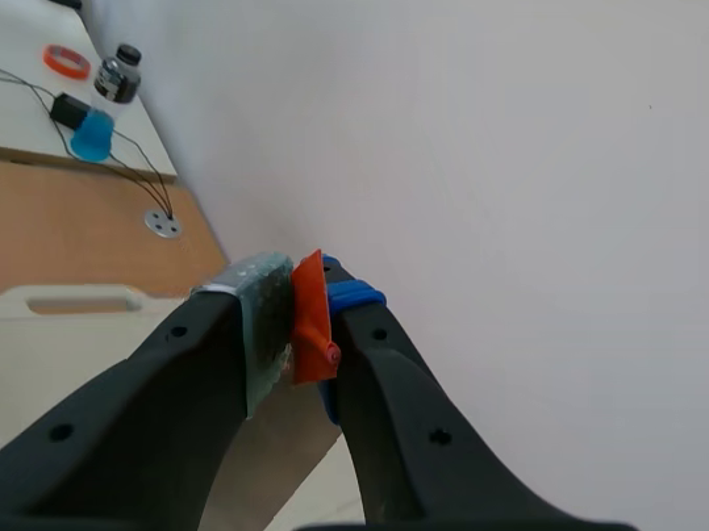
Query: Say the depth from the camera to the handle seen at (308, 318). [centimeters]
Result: 11.1 centimeters
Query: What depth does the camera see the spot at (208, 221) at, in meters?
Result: 1.012 meters
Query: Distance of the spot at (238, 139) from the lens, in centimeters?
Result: 94.3 centimeters
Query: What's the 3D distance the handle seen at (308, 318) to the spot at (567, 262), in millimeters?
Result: 526 millimeters
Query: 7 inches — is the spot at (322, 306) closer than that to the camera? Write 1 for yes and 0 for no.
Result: 1
